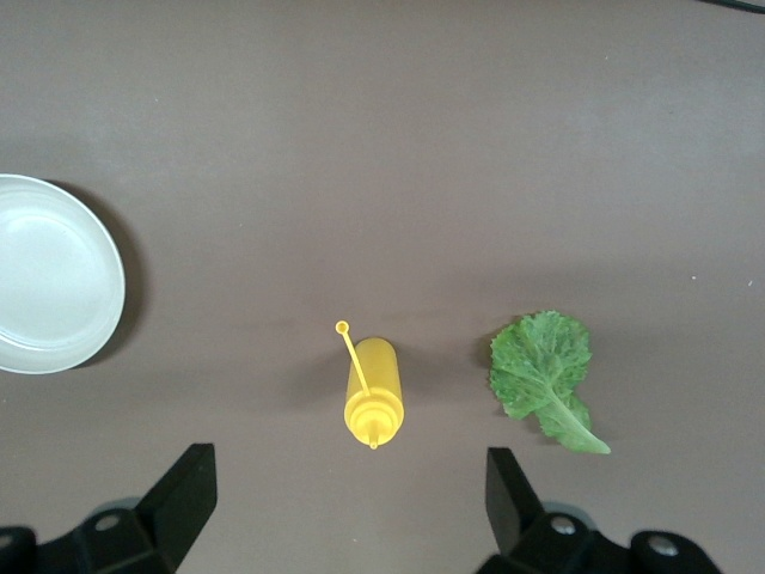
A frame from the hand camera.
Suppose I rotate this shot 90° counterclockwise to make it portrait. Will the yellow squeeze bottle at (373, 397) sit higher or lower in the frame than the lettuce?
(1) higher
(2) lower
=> 2
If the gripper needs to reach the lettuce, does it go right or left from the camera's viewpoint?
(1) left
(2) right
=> 2
